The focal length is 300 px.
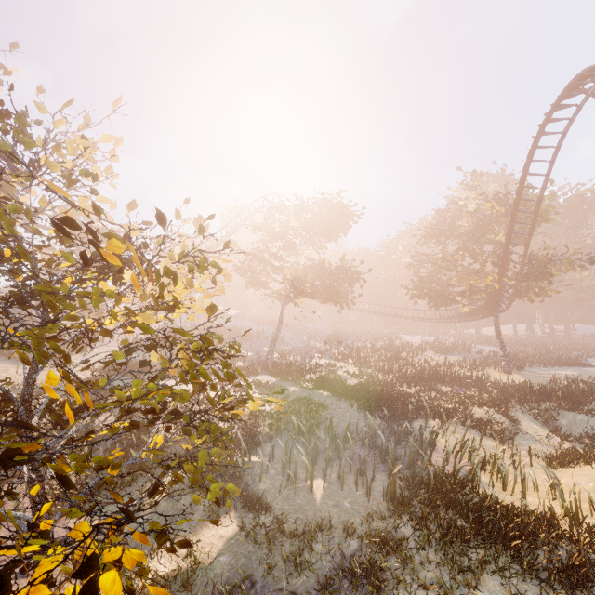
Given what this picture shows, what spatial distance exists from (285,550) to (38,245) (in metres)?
7.62

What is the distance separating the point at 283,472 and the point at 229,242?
8.22 metres

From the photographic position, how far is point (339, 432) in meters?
13.0

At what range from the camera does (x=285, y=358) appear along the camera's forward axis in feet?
86.7

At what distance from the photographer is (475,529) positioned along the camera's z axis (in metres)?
7.10

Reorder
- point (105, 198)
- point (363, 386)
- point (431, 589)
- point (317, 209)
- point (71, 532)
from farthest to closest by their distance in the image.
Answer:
point (317, 209) → point (363, 386) → point (431, 589) → point (105, 198) → point (71, 532)

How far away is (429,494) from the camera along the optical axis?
8641 millimetres

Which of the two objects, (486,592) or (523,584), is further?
(523,584)

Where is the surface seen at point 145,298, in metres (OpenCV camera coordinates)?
(-1.72, 0.02, 3.37)

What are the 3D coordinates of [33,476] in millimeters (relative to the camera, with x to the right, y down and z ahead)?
(-2959, 2002, 3328)

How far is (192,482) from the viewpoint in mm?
3549

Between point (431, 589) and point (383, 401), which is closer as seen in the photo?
point (431, 589)

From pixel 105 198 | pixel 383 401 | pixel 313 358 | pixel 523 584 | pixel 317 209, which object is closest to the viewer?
pixel 105 198

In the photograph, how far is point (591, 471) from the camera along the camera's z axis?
11.7 m

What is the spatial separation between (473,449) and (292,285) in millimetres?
15714

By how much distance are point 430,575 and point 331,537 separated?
2.14 m

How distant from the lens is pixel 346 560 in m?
6.08

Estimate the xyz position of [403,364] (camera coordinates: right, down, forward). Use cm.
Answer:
(989, 626, 2764)

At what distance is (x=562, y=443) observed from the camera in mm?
14766

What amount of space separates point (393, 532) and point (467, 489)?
408 centimetres

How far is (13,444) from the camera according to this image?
153cm

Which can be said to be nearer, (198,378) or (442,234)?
(198,378)

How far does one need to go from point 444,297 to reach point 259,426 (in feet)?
86.4
